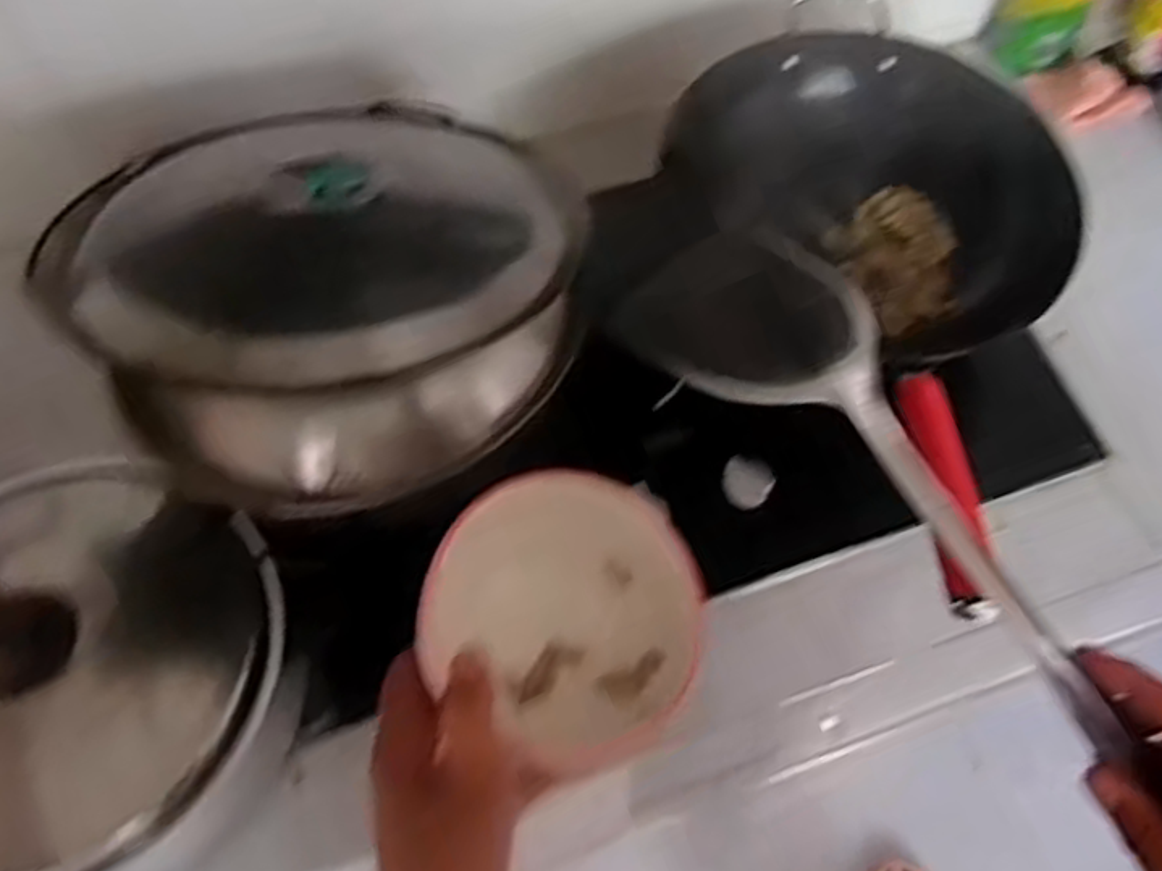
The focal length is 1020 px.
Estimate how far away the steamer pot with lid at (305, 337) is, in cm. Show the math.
Endpoints: (23, 280), (576, 280)
Physical size ≈ 37.5 cm
Size in the image = 576 - 23 = 553 px
Distance from the camera = focal length * physical size / size in the image = 1020 * 37.5 / 553 = 69.2 cm
